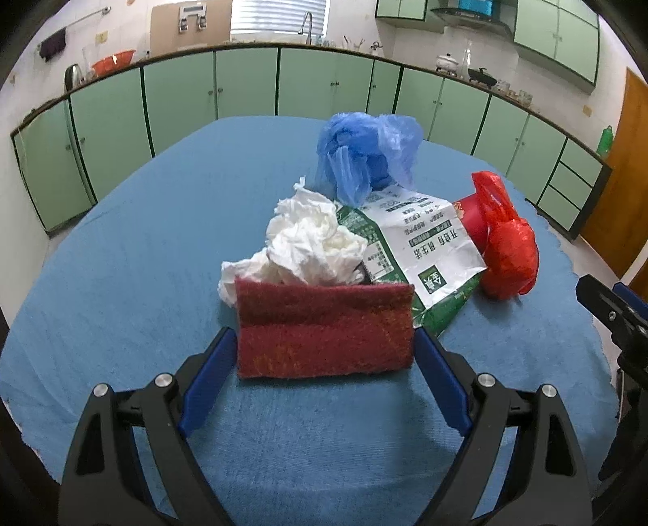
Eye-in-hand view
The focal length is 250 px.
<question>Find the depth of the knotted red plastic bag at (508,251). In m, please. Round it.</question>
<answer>about 0.12 m</answer>
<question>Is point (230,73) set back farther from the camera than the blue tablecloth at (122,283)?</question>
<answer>yes</answer>
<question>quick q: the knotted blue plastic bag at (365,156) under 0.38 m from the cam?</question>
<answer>yes</answer>
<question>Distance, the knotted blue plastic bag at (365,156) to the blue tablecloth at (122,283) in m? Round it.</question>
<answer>about 0.19 m</answer>
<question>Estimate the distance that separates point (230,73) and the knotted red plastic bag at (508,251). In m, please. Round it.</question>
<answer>about 1.59 m</answer>
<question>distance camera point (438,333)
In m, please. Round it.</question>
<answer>about 0.12 m</answer>
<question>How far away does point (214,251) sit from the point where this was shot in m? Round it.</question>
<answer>about 0.16 m</answer>
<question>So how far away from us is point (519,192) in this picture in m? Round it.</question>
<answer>about 0.29 m</answer>
